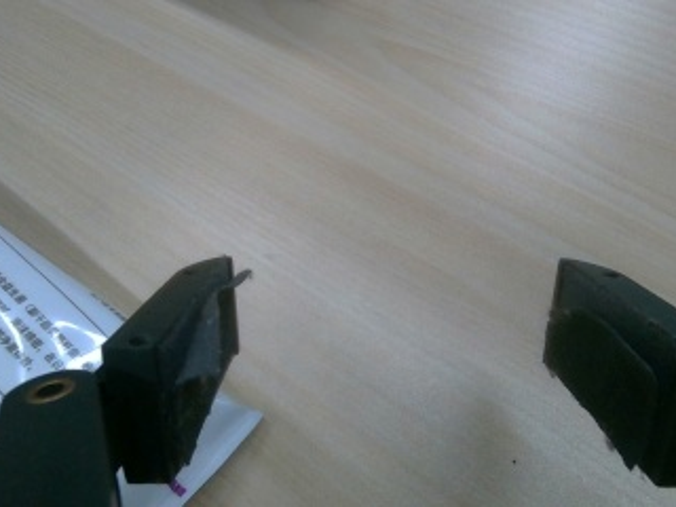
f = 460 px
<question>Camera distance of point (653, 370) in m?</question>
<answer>The camera depth at point (653, 370) is 0.07 m.</answer>
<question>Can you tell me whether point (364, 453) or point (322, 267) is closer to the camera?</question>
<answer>From the camera's viewpoint, the closer of point (364, 453) and point (322, 267) is point (364, 453).</answer>
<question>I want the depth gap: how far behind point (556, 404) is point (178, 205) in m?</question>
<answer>Relative to the camera, point (178, 205) is deeper than point (556, 404) by 0.04 m.</answer>
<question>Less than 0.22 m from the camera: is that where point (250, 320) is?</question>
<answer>Yes</answer>
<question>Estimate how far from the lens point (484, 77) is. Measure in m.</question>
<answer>The distance from the camera to point (484, 77) is 0.20 m.</answer>
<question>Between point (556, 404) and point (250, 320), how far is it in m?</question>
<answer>The Euclidean distance from point (250, 320) to point (556, 404) measures 0.10 m.</answer>
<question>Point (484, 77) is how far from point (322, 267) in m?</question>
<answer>Point (322, 267) and point (484, 77) sit about 0.11 m from each other.</answer>
